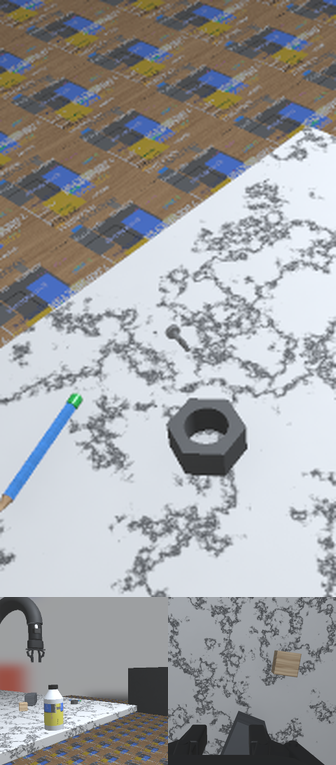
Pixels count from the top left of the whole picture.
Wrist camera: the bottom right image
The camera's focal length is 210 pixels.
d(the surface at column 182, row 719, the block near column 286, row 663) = 20.6 cm
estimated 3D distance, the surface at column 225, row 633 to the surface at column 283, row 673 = 11.7 cm
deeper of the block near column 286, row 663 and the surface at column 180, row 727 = the surface at column 180, row 727
